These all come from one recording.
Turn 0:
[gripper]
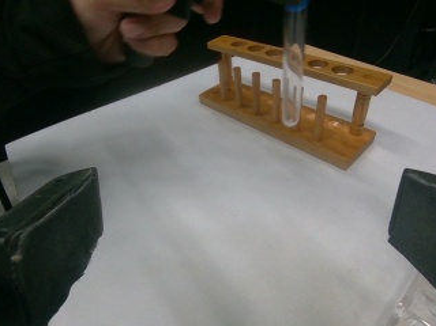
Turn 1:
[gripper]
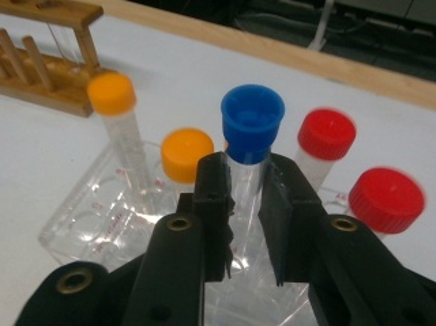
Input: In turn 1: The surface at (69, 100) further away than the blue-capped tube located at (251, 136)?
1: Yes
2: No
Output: 1: Yes
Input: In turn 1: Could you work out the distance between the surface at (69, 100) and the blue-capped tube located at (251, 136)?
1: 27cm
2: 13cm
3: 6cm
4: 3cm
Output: 1: 27cm
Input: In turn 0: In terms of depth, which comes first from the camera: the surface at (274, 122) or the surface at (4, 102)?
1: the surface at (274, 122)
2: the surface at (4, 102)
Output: 2: the surface at (4, 102)
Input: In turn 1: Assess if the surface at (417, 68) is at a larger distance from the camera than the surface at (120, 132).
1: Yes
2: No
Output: 1: Yes
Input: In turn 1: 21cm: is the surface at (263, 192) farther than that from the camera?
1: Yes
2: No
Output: 2: No
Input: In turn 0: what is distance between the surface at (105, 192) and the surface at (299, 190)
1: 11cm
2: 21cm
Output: 2: 21cm
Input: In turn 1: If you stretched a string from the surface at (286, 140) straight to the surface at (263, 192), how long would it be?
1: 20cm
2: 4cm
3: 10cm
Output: 1: 20cm
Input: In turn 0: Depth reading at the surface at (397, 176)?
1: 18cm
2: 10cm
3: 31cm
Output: 3: 31cm
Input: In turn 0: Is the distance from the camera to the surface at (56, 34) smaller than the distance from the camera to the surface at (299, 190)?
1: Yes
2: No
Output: 1: Yes
